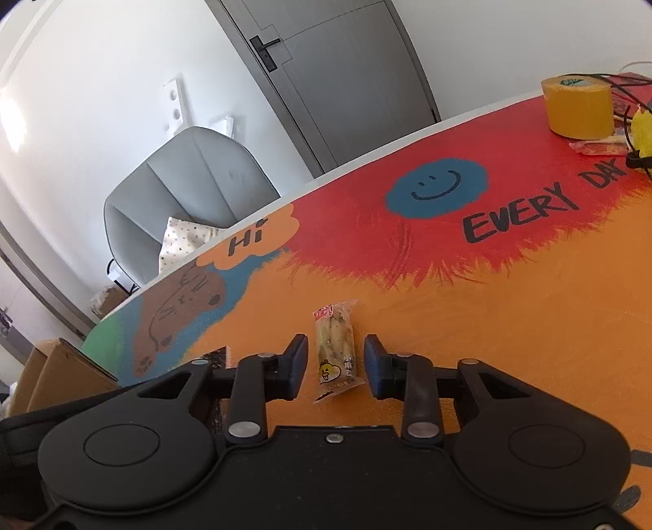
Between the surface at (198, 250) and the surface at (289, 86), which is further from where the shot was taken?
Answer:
The surface at (289, 86)
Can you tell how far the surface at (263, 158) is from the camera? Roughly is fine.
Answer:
Around 168 cm
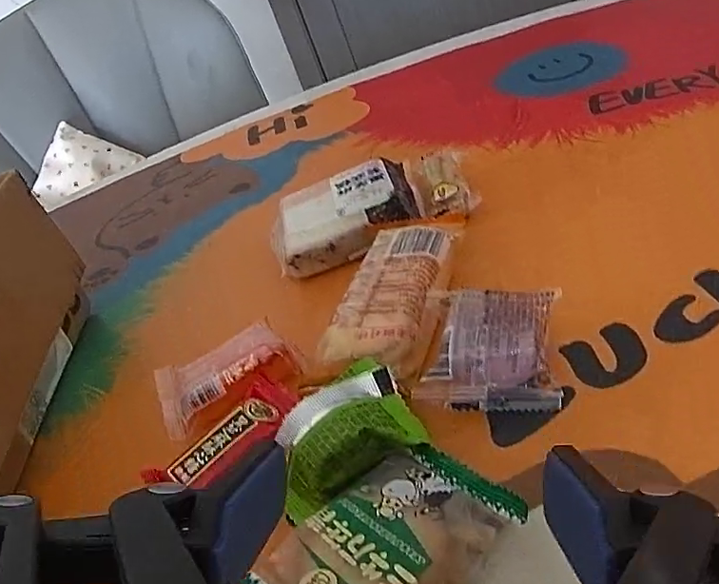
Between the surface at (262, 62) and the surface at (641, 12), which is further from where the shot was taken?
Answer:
The surface at (262, 62)
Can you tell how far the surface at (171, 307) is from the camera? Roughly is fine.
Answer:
Around 38 cm
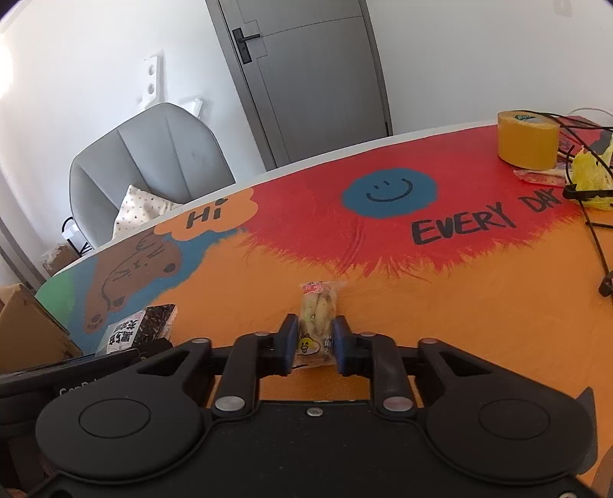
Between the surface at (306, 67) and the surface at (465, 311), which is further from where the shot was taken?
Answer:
The surface at (306, 67)
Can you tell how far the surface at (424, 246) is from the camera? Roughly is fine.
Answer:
Around 20 cm
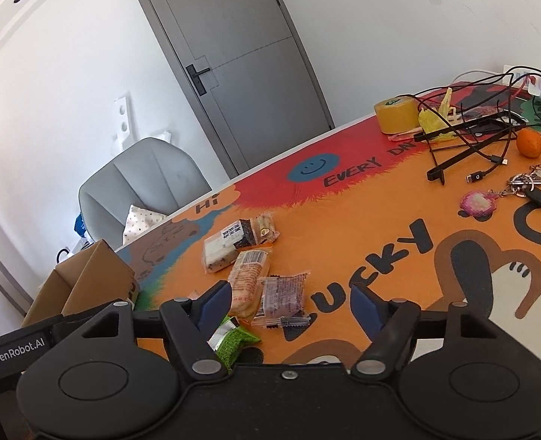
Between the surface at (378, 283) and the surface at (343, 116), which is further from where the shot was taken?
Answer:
The surface at (343, 116)
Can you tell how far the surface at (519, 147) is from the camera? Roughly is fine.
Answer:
Around 25 cm
